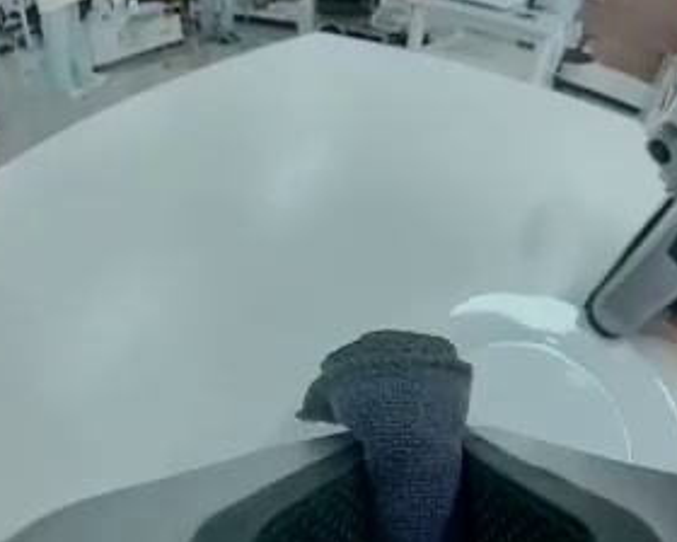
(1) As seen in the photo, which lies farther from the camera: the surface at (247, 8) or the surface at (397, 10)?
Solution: The surface at (247, 8) lies farther out.
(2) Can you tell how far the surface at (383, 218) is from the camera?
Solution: Around 27cm.
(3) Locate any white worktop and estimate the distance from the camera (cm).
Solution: (177, 235), 24cm
